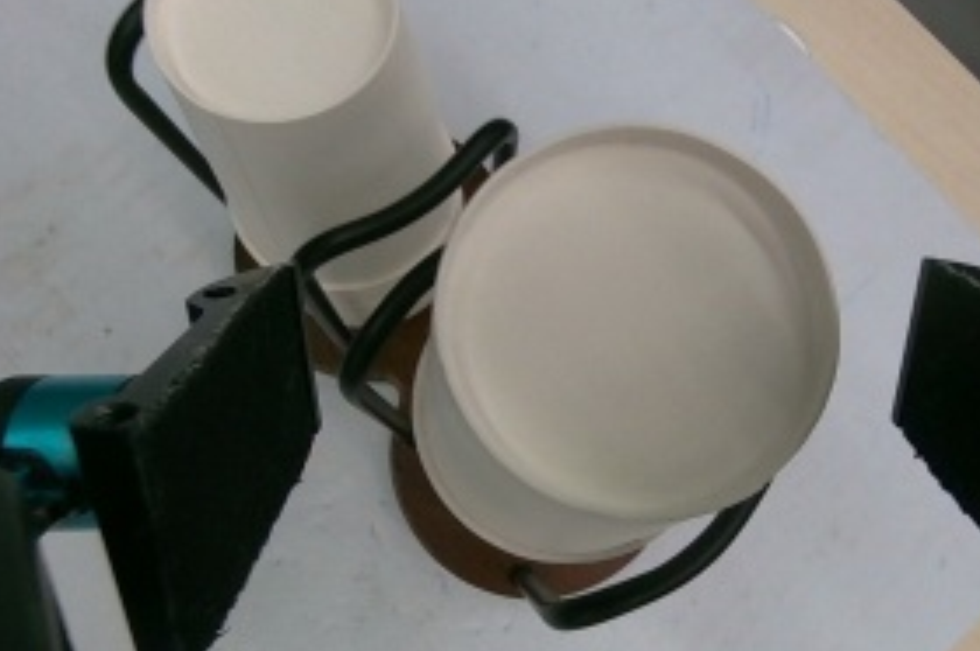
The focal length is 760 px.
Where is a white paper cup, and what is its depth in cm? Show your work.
Position in the image: (624, 376)
Opposite edges: (530, 155), (692, 516)
Span in the image = sqrt((692 - 530)**2 + (516 - 155)**2) = 396 px
True span ~ 5.9 cm
Depth = focal length * true span / span in the image = 760 * 5.9 / 396 = 11.3 cm
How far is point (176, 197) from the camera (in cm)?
30.5
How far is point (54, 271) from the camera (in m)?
0.295
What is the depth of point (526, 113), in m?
0.324
